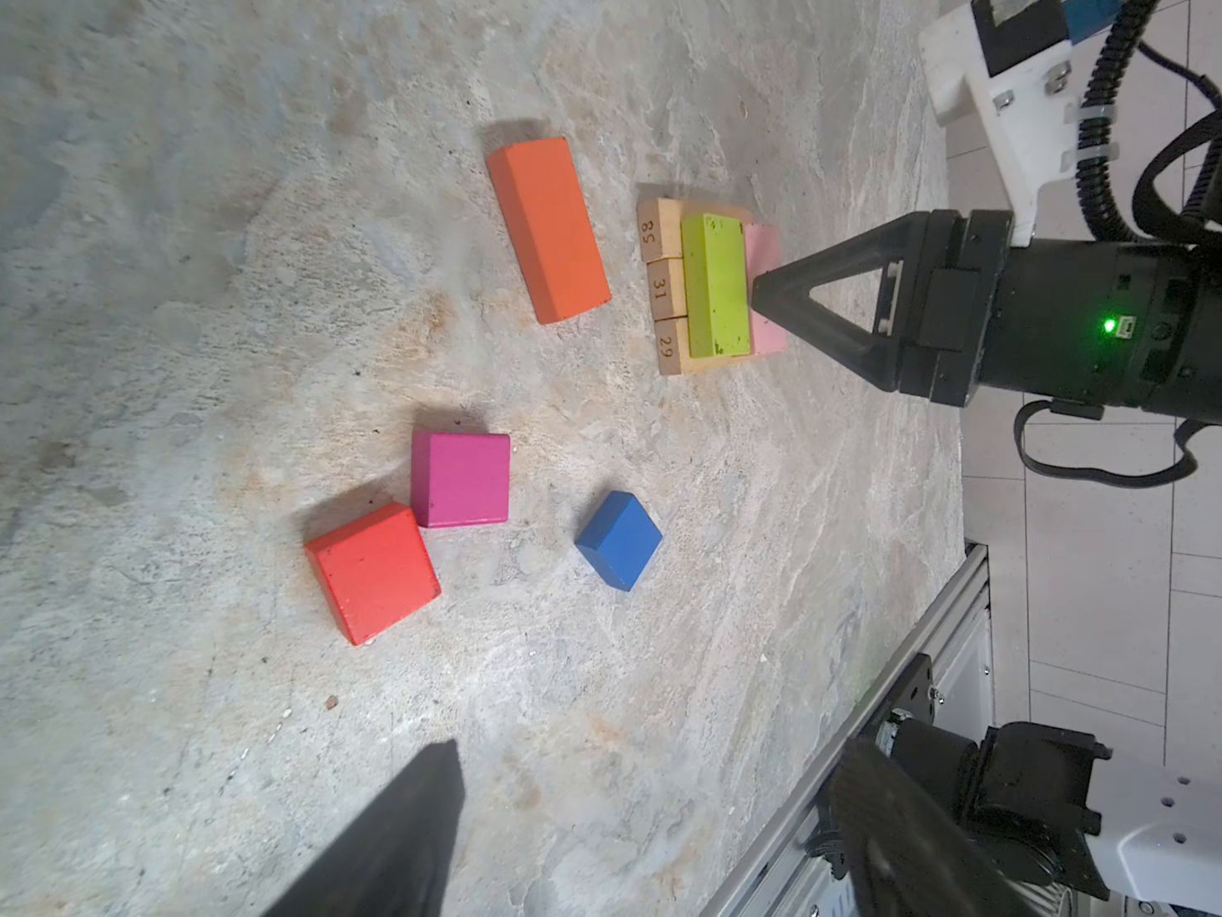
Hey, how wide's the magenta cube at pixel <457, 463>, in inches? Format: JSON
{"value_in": 1.2}
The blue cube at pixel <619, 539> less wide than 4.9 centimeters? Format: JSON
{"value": true}
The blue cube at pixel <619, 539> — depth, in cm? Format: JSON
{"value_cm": 24.2}
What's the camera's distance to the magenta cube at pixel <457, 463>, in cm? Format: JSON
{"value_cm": 18.9}
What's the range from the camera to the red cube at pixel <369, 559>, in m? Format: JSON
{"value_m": 0.170}
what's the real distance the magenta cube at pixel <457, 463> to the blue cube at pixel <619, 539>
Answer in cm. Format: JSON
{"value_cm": 8.1}
